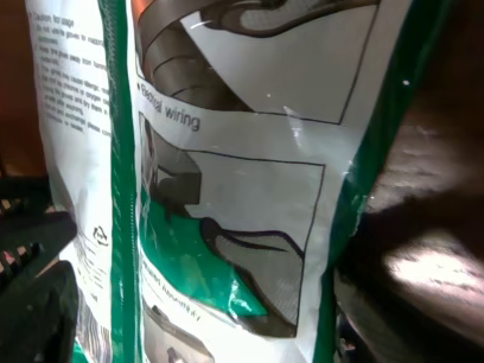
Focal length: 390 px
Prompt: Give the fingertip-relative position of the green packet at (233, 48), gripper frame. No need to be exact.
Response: 0 inches to the right, then 2 inches up, then 0 inches forward.

